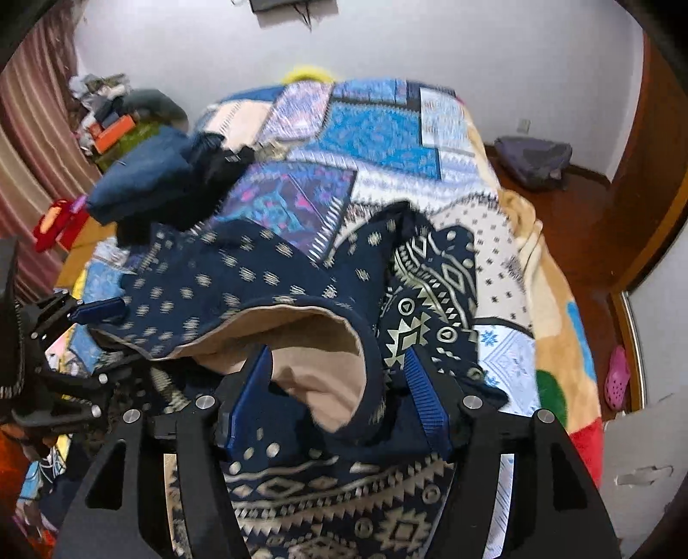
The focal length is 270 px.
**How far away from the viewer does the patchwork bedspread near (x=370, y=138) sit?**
Along the camera's viewing axis, the patchwork bedspread near (x=370, y=138) is 492 millimeters out.

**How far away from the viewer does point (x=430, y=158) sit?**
Along the camera's viewing axis, point (x=430, y=158) is 445 millimeters out.

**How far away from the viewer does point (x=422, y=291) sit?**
Along the camera's viewing axis, point (x=422, y=291) is 170 millimeters out.

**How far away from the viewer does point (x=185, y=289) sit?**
Along the camera's viewing axis, point (x=185, y=289) is 202 millimeters out.

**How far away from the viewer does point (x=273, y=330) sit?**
Along the camera's viewing axis, point (x=273, y=330) is 158 millimeters out.

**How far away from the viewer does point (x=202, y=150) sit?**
Along the camera's viewing axis, point (x=202, y=150) is 353 millimeters out.

